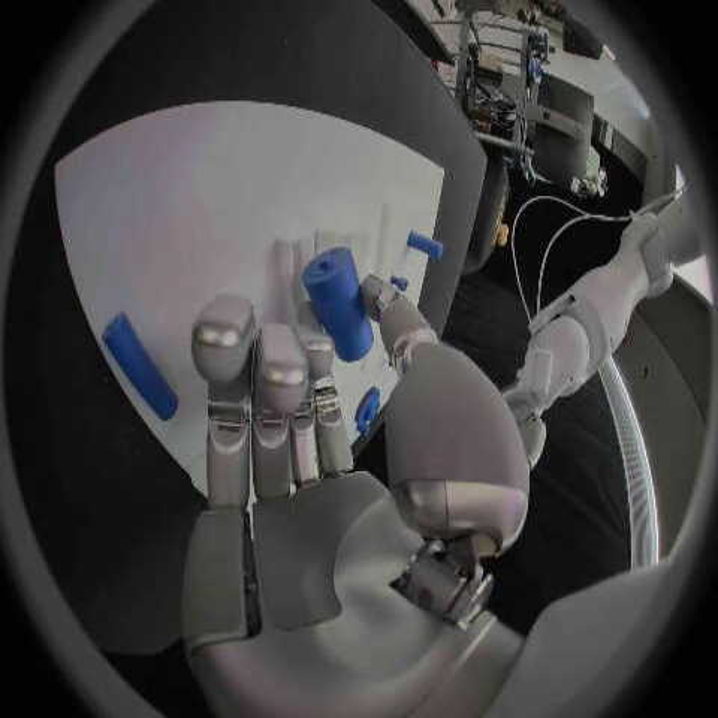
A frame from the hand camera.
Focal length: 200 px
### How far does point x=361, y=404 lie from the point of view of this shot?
32.4 centimetres, roughly.

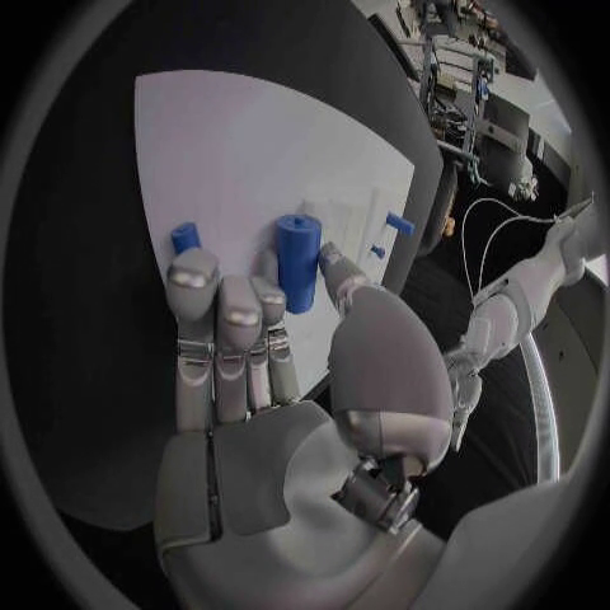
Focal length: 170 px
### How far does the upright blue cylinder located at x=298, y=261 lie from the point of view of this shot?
12.4 centimetres, roughly.

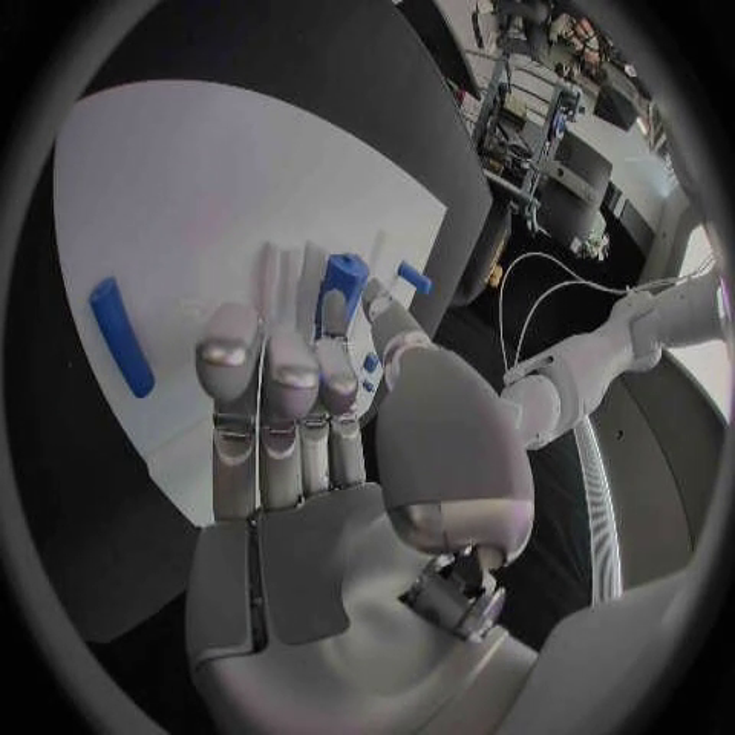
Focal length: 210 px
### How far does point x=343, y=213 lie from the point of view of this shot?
14.1 centimetres, roughly.

